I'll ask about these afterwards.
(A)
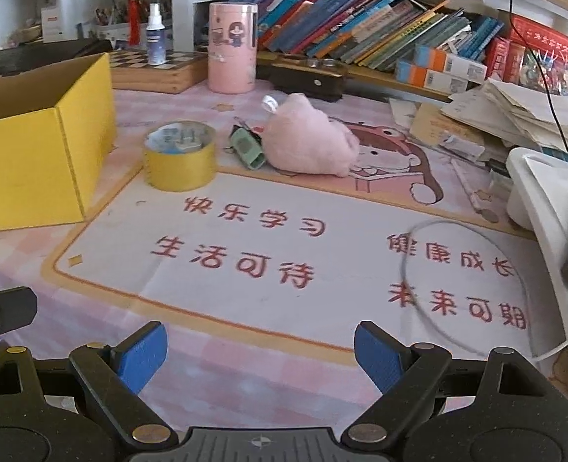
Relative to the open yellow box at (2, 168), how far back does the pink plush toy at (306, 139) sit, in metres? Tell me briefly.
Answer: Just about 0.12 metres.
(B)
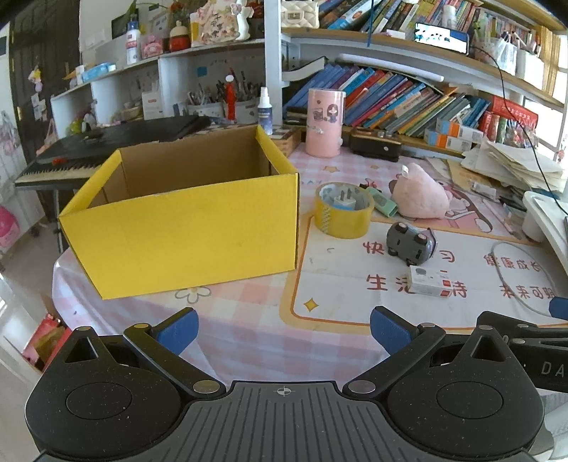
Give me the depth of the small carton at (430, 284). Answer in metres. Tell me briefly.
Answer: Depth: 0.26 metres.
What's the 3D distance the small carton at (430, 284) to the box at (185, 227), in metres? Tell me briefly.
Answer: About 0.26 metres apart.
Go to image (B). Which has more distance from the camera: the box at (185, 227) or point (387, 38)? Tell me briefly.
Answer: Looks like point (387, 38).
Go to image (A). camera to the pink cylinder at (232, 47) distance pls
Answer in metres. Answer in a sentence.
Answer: I'd estimate 0.55 metres.
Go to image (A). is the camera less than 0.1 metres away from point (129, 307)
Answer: No.
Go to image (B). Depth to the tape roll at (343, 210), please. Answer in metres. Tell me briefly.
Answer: Maybe 0.33 metres.
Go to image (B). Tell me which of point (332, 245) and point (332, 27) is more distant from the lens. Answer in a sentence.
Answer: The more distant is point (332, 27).
